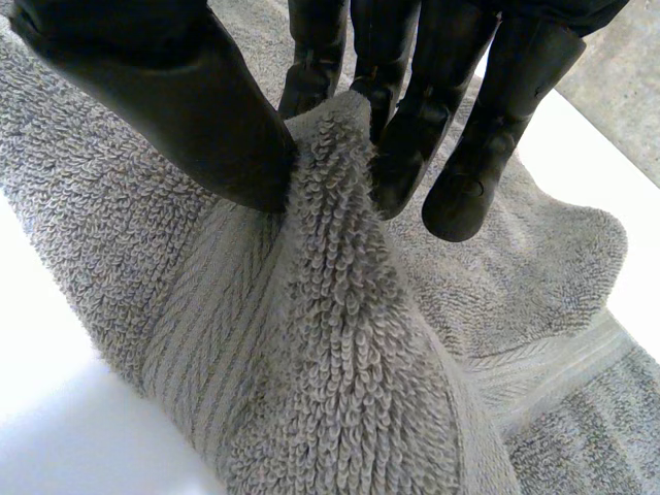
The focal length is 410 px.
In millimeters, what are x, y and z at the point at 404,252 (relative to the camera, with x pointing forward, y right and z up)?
(215, 41, -4)

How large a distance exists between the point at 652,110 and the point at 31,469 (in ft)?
2.524

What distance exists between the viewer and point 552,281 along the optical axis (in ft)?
0.784

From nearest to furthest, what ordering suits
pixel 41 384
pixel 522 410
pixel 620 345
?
pixel 41 384, pixel 522 410, pixel 620 345

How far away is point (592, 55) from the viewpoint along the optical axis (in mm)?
621

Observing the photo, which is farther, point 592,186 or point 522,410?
point 592,186

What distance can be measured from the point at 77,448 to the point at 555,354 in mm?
214

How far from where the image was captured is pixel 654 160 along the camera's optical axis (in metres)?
0.589

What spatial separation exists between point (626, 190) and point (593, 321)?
1.237 ft

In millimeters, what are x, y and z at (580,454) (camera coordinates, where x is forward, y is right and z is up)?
(187, 118, -98)

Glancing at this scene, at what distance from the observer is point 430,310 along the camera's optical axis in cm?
19.9

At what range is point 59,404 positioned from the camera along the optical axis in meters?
0.131

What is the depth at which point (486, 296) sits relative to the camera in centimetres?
21.9

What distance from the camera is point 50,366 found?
13.4 cm

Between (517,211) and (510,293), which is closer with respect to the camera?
(510,293)

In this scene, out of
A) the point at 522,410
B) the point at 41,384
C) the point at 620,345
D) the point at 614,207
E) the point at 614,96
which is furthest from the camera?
the point at 614,96

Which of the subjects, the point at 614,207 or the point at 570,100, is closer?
the point at 614,207

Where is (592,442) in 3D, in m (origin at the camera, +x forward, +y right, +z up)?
(0.193, 0.127, -0.095)

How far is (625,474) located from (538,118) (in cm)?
44.4

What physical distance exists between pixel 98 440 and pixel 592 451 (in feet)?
0.692

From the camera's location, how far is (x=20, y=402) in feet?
0.426

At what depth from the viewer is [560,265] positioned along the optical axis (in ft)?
0.815
